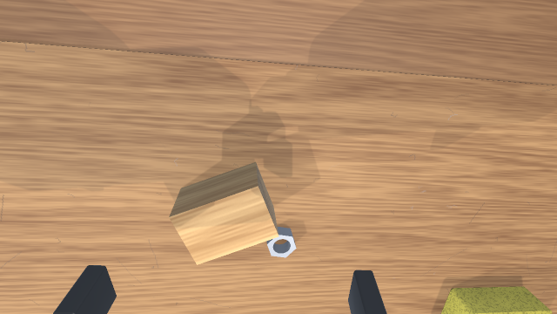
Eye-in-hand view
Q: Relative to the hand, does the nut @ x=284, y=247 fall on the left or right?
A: right
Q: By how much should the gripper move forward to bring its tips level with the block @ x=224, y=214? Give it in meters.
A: 0.032
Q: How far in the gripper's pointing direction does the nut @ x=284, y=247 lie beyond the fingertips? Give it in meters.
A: 0.056
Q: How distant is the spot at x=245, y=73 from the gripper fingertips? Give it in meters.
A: 0.096
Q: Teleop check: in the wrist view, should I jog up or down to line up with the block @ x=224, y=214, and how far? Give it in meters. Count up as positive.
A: 0.009
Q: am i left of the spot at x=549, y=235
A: Yes.
